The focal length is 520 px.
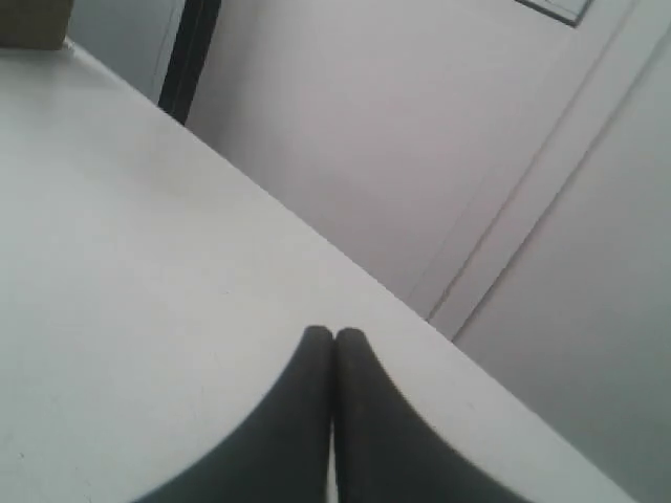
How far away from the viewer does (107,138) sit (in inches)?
25.53

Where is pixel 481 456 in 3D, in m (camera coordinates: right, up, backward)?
(0.129, -0.198, -0.456)

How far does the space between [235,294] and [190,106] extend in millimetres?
1013

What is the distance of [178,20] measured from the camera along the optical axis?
3.917ft

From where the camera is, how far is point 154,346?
39.6cm

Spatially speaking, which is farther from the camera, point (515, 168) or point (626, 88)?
point (515, 168)

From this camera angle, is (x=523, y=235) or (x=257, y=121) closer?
(x=523, y=235)

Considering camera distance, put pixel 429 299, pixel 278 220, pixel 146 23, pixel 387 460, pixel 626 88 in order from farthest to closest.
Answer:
pixel 146 23 → pixel 429 299 → pixel 626 88 → pixel 278 220 → pixel 387 460

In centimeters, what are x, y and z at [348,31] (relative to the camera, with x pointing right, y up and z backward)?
(2.9, 40.6, -106.4)

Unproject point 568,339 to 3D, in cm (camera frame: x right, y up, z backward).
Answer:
(41.2, -19.2, -91.6)

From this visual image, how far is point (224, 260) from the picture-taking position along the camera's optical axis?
0.532m

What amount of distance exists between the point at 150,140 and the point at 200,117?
69.9cm

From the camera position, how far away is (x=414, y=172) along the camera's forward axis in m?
1.028

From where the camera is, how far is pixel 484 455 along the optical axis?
0.459 metres

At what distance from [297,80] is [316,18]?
134 mm

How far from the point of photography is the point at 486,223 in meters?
0.965

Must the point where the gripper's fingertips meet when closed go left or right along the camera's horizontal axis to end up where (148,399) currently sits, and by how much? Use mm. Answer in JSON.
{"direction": "left", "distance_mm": 126}

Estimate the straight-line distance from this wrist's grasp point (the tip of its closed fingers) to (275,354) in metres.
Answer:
0.338

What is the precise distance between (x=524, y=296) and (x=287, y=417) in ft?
3.094

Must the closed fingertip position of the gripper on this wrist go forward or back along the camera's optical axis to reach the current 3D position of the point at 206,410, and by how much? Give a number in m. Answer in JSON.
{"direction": "forward", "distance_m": 0.246}

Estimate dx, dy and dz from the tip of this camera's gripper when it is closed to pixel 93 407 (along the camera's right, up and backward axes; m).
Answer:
(-0.153, -0.081, -0.212)

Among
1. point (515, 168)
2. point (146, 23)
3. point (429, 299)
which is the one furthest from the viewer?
point (146, 23)

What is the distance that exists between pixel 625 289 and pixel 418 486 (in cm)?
92.0

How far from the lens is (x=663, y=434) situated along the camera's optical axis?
0.851m

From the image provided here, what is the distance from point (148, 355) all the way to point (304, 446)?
348 millimetres

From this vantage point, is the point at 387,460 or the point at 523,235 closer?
the point at 387,460

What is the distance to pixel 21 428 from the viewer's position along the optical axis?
302 mm
